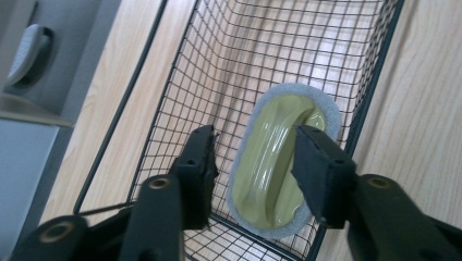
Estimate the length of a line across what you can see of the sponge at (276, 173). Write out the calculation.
Actual size ≈ 13.4 cm
Endpoints: (256, 233), (306, 85)
Apparent size = √((306 − 256)² + (233 − 85)²) = 156 px
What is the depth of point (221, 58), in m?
0.268
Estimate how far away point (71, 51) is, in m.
1.399
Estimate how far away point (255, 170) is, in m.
0.185
